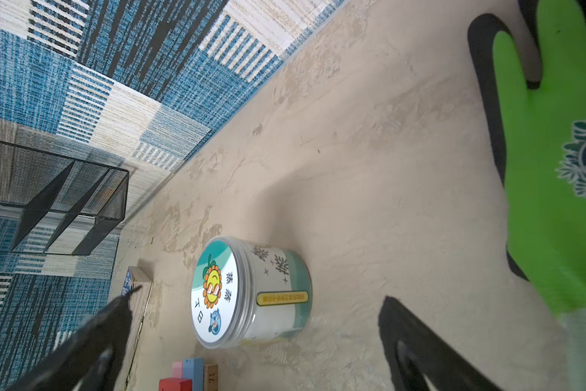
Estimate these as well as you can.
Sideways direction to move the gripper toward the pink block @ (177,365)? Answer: Left.
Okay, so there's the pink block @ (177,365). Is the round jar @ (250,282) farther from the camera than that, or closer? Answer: Closer.
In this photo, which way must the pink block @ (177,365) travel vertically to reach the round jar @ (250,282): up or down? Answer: Up.
